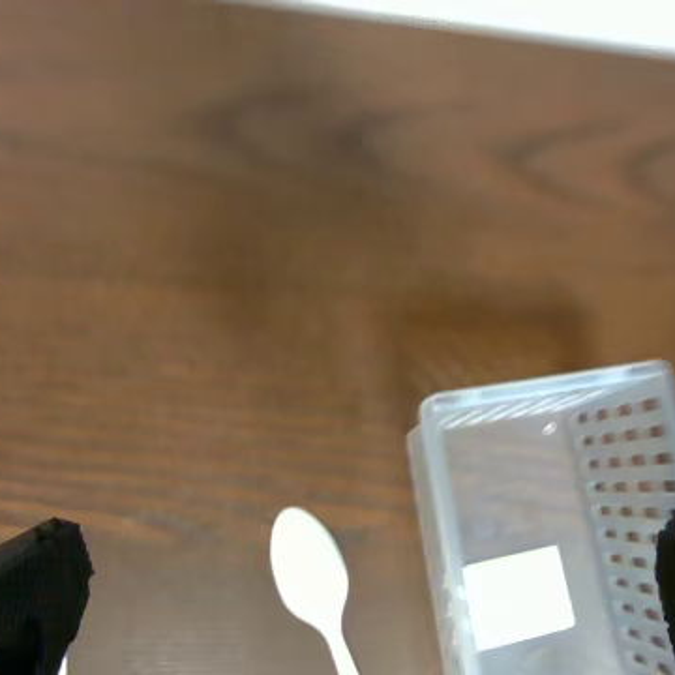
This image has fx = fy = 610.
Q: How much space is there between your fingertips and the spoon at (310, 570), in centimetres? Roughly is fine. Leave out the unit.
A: 26
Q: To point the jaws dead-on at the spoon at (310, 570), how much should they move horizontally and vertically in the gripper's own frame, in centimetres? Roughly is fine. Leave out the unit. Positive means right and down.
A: (-3, 19)
